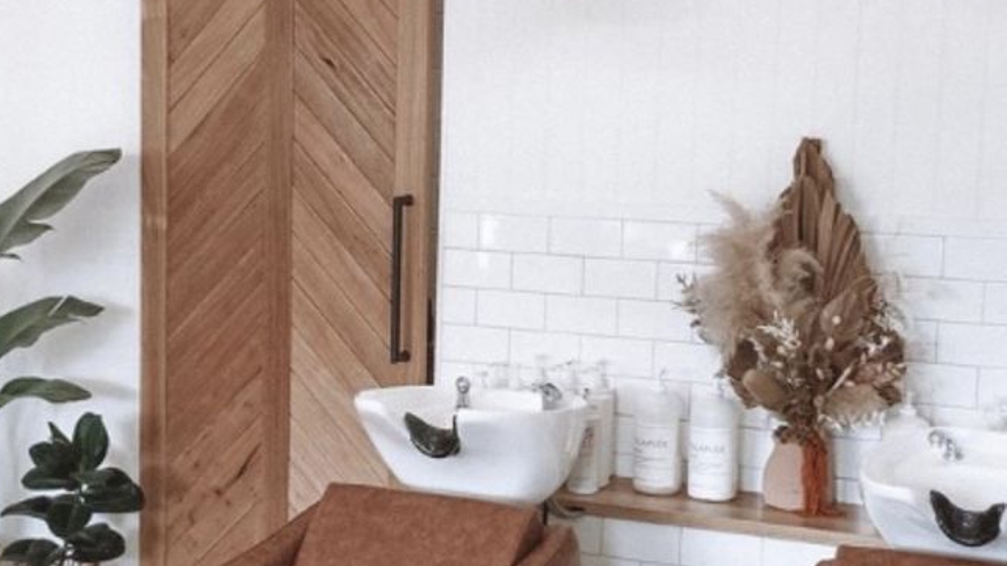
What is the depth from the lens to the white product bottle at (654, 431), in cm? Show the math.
Opposite edges: (659, 381), (657, 496)
True size across the line of sight ≈ 27.9 cm
Size in the image = √((659 - 657)² + (496 - 381)²) = 115 px
Focal length ≈ 1950 px
Distance from the camera = focal length · true size / size in the image = 1950 · 27.9 / 115 = 473.1 cm
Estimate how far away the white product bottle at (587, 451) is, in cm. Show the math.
Opposite edges: (583, 390), (582, 494)
True size across the line of sight ≈ 25.7 cm
Size in the image = √((583 - 582)² + (494 - 390)²) = 104 px
Distance from the camera = focal length · true size / size in the image = 1950 · 25.7 / 104 = 481.9 cm
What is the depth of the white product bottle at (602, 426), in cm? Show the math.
Opposite edges: (602, 361), (602, 488)
True size across the line of sight ≈ 31.6 cm
Size in the image = 488 - 361 = 127 px
Distance from the camera = focal length · true size / size in the image = 1950 · 31.6 / 127 = 485.2 cm
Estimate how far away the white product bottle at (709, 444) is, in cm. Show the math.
Opposite edges: (713, 386), (712, 502)
True size across the line of sight ≈ 28.1 cm
Size in the image = √((713 - 712)² + (502 - 386)²) = 116 px
Distance from the camera = focal length · true size / size in the image = 1950 · 28.1 / 116 = 472.4 cm
